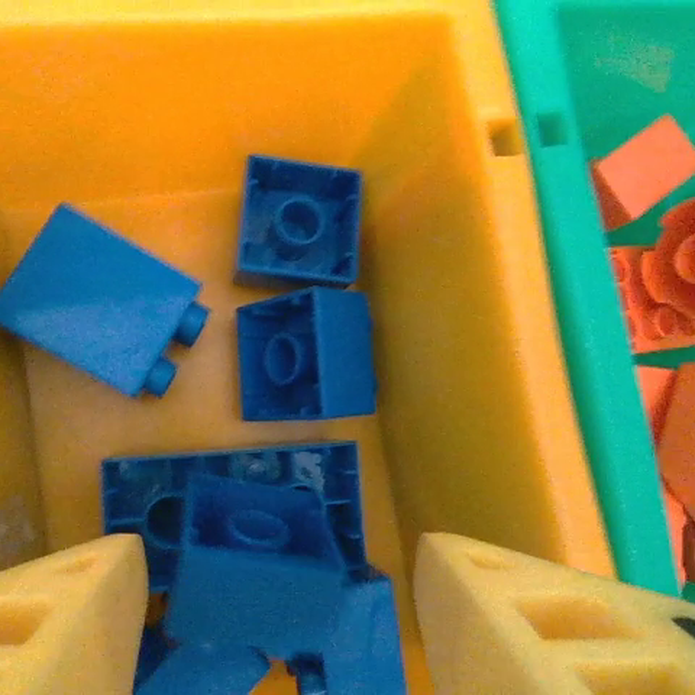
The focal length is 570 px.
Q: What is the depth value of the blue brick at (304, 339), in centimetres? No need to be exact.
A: 15 centimetres
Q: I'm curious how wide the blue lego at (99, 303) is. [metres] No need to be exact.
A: 0.04 metres
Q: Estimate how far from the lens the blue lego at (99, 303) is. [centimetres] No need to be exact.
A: 13 centimetres
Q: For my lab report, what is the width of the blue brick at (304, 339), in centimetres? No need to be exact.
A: 4 centimetres
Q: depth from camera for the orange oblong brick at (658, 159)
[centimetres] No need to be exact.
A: 16 centimetres
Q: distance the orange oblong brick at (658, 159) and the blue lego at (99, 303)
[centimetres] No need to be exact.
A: 16 centimetres
